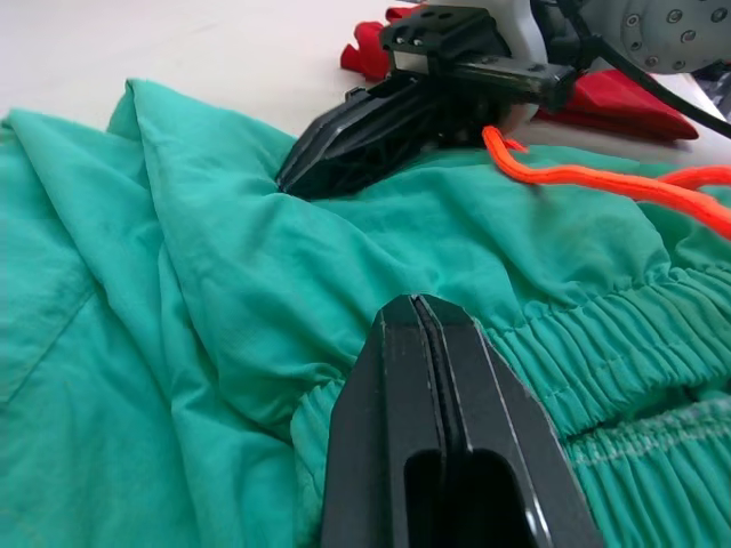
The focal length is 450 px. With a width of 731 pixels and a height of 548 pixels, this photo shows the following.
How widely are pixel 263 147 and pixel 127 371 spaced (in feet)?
0.312

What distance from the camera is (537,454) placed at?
0.187ft

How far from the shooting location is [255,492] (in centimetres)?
8.4

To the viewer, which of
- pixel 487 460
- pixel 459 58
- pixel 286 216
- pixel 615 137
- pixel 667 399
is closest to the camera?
pixel 487 460

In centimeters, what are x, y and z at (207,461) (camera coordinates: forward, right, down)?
(8.3, -2.9, 3.5)

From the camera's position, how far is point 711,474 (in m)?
0.075

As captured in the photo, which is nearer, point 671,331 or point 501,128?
point 671,331

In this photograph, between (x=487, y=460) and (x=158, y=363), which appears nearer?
(x=487, y=460)

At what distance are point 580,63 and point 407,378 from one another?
0.190m

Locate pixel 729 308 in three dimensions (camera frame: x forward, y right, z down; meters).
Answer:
(0.094, 0.077, 0.008)

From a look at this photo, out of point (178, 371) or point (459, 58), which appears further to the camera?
point (459, 58)

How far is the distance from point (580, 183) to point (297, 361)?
0.089 metres

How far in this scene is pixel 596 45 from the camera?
0.188m

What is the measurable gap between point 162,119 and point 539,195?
126 mm

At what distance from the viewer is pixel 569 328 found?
0.319 feet

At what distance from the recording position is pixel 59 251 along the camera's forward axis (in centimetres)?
11.8

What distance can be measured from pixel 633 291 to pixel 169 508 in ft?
0.357

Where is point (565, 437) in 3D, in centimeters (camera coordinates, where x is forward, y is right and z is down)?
(8.5, 3.8, 3.2)

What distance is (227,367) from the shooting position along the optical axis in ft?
0.313

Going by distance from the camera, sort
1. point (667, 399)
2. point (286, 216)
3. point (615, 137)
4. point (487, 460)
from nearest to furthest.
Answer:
point (487, 460)
point (667, 399)
point (286, 216)
point (615, 137)

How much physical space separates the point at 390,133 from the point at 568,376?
0.109m

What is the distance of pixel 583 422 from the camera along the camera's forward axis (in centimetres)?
8.5

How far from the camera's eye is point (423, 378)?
2.57 inches
